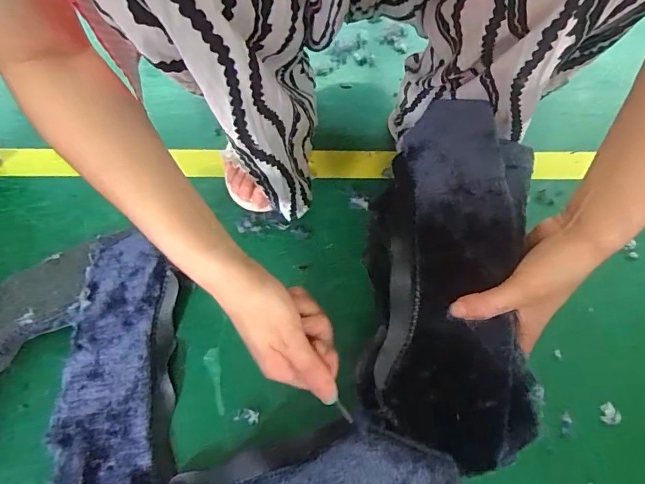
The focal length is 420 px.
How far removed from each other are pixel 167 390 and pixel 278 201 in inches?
8.79

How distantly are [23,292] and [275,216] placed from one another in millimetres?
289

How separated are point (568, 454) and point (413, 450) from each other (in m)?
0.214

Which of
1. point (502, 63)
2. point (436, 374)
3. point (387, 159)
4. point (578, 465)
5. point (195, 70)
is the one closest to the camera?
point (195, 70)

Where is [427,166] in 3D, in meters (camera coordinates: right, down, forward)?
(0.092, -0.066, 0.360)

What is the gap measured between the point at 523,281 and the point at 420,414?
0.406 feet

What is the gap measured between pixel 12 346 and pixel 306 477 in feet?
1.106

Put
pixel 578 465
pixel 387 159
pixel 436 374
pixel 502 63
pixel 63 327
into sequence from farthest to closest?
pixel 387 159 > pixel 63 327 > pixel 578 465 > pixel 436 374 > pixel 502 63

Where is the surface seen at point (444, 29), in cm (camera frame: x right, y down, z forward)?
(9.6, -16.6, 31.7)

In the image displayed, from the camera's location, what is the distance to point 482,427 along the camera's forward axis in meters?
0.298

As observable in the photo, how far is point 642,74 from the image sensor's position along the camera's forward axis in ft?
0.899

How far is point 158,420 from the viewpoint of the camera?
0.432m

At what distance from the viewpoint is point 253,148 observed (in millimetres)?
338

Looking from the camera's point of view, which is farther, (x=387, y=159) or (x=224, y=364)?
(x=387, y=159)

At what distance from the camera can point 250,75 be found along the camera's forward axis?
275 mm

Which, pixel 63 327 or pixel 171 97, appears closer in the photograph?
pixel 63 327

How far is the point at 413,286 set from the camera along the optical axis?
13.02 inches

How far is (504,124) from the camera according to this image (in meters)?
0.364

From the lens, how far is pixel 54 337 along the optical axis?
0.471 meters

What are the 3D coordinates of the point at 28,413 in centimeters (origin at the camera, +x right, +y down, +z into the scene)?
(-29.1, 16.9, 44.7)

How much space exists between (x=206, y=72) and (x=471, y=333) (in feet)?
0.834

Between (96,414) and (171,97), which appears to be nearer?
(96,414)

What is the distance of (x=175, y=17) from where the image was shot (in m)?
0.215
